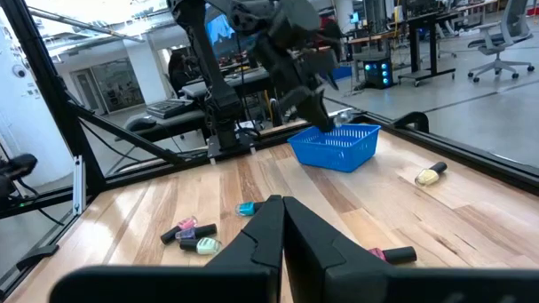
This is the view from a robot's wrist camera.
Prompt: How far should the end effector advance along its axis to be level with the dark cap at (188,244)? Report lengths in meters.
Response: 0.246

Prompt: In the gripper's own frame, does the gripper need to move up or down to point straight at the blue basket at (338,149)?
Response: down

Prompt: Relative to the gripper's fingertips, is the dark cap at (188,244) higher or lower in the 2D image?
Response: lower

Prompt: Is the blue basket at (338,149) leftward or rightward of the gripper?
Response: right

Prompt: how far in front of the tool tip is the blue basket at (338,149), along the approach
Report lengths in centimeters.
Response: 37.9

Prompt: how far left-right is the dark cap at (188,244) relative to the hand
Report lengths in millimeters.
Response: 108 to the left

